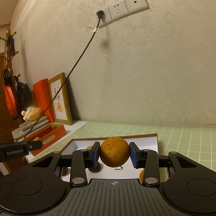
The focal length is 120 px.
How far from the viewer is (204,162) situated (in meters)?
0.226

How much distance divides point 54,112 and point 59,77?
0.306 metres

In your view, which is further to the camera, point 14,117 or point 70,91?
point 14,117

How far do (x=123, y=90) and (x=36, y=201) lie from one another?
0.547 m

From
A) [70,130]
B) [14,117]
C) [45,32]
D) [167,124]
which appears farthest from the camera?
[14,117]

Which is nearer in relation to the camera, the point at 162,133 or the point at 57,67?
the point at 162,133

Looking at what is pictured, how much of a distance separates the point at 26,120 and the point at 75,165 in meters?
1.171

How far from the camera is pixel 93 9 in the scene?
475mm

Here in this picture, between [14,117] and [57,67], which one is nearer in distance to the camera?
[57,67]

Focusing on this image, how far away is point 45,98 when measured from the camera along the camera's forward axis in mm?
904

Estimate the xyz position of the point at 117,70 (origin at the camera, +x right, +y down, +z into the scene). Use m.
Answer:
(0.043, -0.167, 0.538)

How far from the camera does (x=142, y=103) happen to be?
20.52 inches

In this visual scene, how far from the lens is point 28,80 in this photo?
4.346ft

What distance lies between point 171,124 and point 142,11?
0.480 m

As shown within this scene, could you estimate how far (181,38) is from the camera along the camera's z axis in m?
0.324

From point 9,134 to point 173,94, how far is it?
262.8cm

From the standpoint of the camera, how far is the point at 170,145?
34.3cm

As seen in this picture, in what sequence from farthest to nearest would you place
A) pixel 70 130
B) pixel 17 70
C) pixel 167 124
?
pixel 17 70 → pixel 70 130 → pixel 167 124

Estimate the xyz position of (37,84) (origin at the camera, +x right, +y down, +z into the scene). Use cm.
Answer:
(-59.5, -20.6, 90.9)

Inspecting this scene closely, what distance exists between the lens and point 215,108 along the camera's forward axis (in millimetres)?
325

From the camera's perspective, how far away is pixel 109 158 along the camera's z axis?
0.115 meters

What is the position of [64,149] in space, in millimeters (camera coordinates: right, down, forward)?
(-163, 154, 421)

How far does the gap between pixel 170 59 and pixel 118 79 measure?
250 millimetres
